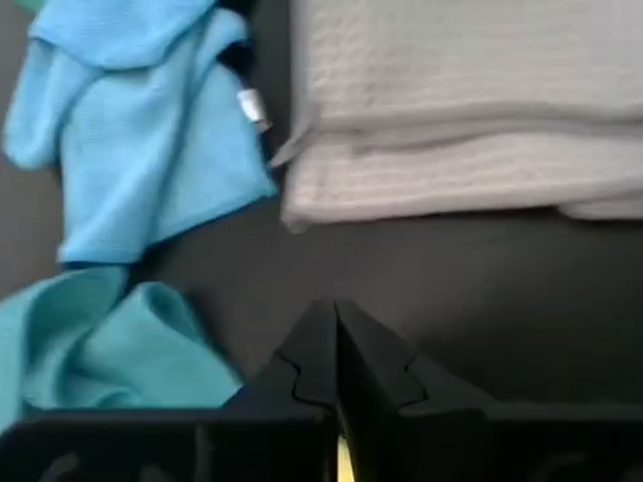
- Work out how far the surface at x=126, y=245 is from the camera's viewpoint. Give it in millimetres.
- 218 millimetres
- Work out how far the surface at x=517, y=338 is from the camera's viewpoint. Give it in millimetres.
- 170 millimetres
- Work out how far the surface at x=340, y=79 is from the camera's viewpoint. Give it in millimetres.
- 186 millimetres
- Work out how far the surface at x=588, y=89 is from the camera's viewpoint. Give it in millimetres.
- 168 millimetres
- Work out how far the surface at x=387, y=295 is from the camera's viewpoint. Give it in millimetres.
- 188 millimetres
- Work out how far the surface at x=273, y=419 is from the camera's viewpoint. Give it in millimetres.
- 35 millimetres
